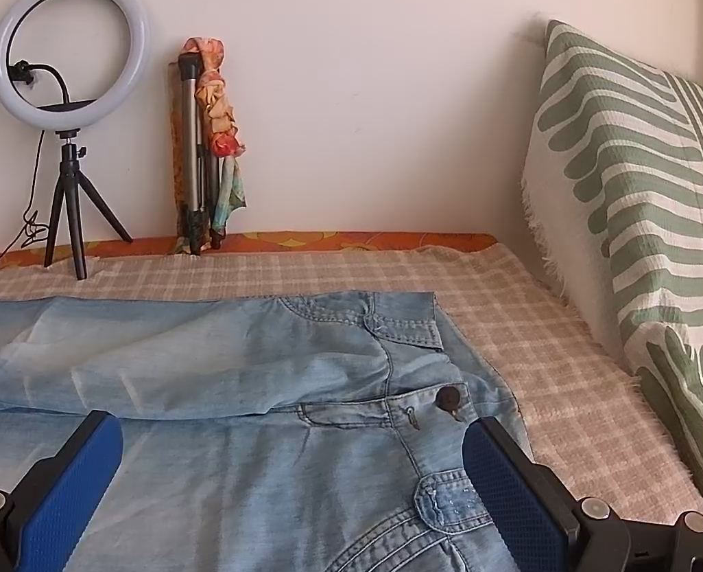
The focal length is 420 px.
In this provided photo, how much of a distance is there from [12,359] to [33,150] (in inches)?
15.11

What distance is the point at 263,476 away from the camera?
1.006 ft

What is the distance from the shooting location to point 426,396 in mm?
391

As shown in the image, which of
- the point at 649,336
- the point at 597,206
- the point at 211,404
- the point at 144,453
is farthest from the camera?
the point at 597,206

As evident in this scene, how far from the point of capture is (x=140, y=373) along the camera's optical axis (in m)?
0.38

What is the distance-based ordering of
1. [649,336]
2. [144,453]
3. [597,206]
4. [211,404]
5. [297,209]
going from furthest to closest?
[297,209], [597,206], [649,336], [211,404], [144,453]

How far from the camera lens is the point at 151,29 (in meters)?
0.48

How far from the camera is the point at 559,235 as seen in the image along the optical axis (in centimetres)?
58.3

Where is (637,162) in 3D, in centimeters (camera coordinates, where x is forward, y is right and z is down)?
(47.5, 40.8, -17.0)

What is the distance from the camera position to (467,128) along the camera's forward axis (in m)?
0.65

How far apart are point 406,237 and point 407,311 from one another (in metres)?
0.23

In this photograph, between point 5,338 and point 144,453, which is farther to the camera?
point 5,338

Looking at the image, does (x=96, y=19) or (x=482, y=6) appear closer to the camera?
(x=96, y=19)

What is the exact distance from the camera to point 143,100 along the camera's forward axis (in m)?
0.53

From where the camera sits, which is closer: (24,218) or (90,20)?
(90,20)

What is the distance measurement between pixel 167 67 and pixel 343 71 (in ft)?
0.86

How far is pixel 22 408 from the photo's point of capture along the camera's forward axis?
0.997 ft

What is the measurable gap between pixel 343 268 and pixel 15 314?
47.4 centimetres

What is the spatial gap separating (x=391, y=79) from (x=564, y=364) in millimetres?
467

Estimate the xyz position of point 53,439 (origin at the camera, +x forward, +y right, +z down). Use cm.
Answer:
(29.1, -26.1, 13.9)

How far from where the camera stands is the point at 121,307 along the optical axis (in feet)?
1.56

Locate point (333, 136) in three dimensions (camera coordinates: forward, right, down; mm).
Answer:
(626, -23, -231)

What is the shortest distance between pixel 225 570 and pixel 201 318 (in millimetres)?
303
